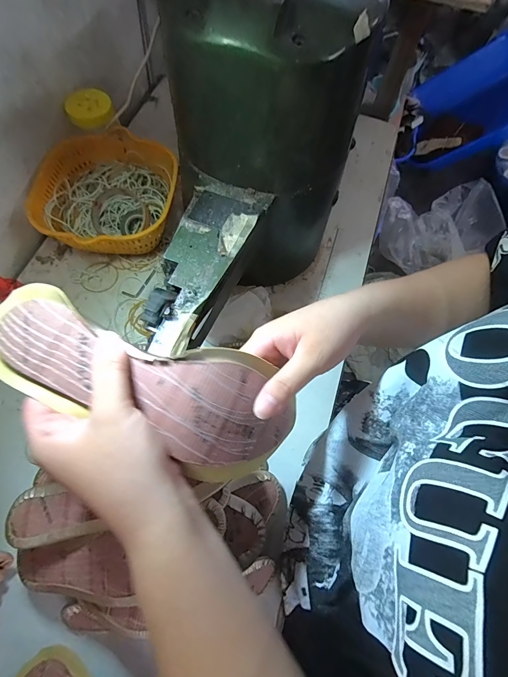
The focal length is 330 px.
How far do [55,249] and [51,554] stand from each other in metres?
0.432

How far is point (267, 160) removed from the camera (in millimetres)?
336

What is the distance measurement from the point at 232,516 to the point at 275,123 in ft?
1.245

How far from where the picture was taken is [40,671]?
32.9 centimetres

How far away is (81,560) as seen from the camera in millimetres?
297

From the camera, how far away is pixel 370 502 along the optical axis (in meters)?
0.233

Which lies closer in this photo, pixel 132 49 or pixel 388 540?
pixel 388 540

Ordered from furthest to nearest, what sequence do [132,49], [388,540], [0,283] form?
[132,49] > [0,283] > [388,540]

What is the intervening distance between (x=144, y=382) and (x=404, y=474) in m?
0.181

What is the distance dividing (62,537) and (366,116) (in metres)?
0.853

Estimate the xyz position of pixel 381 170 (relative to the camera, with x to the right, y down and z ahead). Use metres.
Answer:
(0.255, -0.334, 0.654)

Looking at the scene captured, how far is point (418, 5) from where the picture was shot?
1.747 feet

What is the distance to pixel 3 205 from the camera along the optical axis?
0.467 m

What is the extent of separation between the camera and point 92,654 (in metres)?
0.347

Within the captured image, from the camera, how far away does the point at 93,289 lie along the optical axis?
0.510 m

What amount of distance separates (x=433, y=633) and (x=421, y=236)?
1508 mm

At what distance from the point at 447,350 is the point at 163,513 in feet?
0.707

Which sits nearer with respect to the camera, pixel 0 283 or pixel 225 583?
pixel 225 583

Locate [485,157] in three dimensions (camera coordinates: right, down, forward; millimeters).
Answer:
(1098, -862, 1556)

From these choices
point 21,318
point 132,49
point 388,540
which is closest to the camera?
point 388,540

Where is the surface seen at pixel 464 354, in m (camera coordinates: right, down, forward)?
(0.143, 0.011, 0.223)

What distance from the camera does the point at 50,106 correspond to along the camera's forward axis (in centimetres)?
49.4

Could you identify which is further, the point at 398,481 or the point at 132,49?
the point at 132,49
